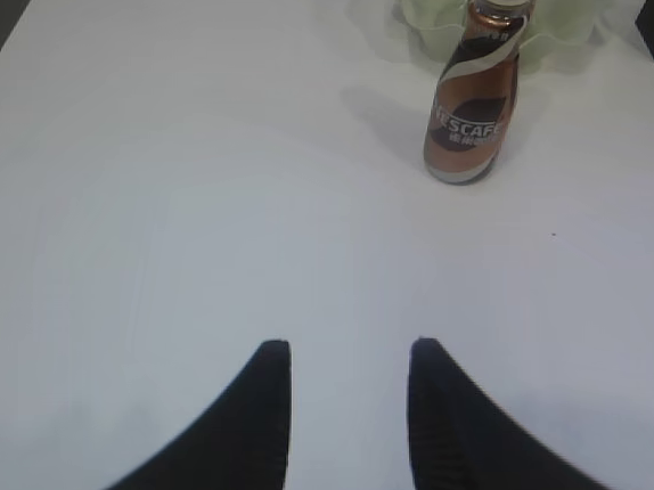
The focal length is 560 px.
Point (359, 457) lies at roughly 12.7 in from the camera.
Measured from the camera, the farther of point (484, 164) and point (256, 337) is point (484, 164).
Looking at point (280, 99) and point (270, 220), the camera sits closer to point (270, 220).
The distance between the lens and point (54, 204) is 16.8 in.
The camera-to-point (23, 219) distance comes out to 16.5 in.
